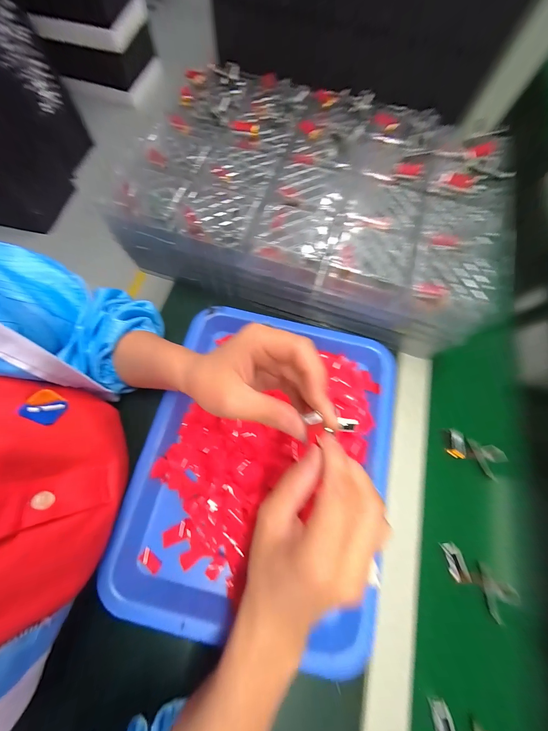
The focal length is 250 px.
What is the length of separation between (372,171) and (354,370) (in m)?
0.24

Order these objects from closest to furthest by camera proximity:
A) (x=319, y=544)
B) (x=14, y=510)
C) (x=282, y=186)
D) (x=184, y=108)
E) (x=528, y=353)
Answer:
(x=319, y=544)
(x=14, y=510)
(x=282, y=186)
(x=184, y=108)
(x=528, y=353)

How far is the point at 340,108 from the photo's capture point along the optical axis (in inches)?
13.36

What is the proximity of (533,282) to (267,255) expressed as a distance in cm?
101.8

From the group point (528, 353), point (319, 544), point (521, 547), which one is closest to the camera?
point (319, 544)

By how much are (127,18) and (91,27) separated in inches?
7.82

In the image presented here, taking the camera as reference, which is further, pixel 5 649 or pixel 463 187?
pixel 463 187

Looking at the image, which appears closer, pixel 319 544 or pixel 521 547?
pixel 319 544

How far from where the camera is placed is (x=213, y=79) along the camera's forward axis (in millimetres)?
362

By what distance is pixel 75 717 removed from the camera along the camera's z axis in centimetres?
22.0

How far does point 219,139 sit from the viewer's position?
1.067 ft

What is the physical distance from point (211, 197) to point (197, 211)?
0.084ft

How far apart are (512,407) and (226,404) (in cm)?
172.2

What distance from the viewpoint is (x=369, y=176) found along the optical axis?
0.993 ft

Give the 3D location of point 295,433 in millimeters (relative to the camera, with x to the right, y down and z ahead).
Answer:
(14, 46, 173)

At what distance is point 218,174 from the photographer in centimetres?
30.2

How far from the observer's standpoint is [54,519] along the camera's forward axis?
181 millimetres

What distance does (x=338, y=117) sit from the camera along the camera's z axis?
336 millimetres

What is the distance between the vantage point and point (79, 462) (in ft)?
0.67

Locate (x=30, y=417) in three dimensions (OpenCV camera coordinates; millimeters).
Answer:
(-173, 37, 180)

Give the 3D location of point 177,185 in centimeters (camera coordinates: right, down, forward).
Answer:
(-11.4, -21.2, 29.9)

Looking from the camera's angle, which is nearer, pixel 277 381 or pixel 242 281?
pixel 277 381

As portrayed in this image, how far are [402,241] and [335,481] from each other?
0.26 meters
